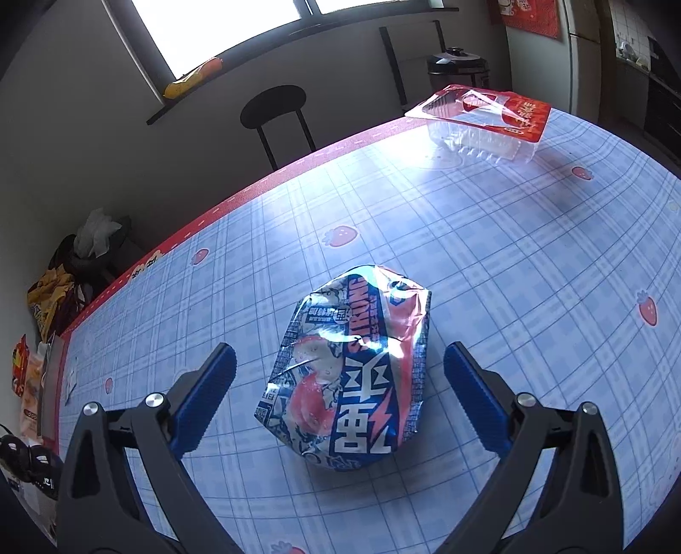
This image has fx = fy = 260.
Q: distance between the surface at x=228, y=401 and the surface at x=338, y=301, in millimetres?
114 millimetres
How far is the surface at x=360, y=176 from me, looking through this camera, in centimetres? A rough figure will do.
I'd estimate 27 centimetres.
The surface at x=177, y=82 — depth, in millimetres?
About 648 millimetres from the camera.
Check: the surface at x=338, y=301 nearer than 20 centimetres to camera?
Yes
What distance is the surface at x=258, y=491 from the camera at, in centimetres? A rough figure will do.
Close to 12 centimetres.
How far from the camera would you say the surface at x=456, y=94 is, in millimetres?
254 millimetres or so.
